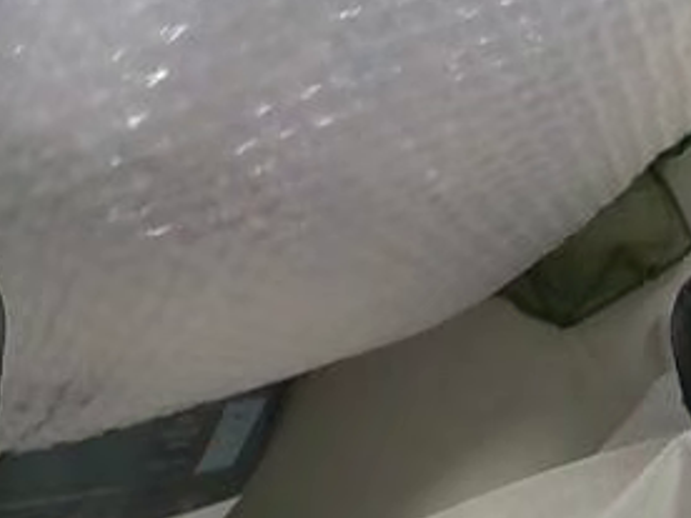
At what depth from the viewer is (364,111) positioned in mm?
208

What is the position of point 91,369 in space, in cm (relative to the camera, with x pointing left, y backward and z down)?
(6.1, -24.1, 2.6)

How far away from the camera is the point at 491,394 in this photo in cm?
51.5

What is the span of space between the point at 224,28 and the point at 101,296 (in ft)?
0.238

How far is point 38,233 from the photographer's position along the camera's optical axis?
18.7cm

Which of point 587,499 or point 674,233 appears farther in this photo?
point 674,233

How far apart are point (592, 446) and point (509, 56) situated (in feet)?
0.955

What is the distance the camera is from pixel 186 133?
0.183 metres

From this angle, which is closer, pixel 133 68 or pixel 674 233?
pixel 133 68

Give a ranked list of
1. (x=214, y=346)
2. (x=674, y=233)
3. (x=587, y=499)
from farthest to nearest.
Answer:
(x=674, y=233)
(x=587, y=499)
(x=214, y=346)

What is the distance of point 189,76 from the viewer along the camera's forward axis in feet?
0.567

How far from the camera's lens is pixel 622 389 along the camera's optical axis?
0.471 metres

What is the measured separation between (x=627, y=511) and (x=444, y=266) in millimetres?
116

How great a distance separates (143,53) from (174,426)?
0.255 meters

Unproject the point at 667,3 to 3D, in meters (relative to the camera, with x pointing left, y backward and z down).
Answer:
(-0.074, -0.241, -0.059)

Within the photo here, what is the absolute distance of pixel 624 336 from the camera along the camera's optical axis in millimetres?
475

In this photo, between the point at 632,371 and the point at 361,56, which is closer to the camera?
the point at 361,56

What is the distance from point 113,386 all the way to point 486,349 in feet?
0.963

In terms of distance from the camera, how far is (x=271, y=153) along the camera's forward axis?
0.662 ft

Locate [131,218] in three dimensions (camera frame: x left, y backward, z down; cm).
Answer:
(4.2, -19.6, -0.8)

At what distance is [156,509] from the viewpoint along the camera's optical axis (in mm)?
424

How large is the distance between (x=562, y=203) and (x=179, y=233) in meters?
0.148

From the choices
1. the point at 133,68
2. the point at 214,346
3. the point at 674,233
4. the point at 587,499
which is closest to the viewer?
the point at 133,68
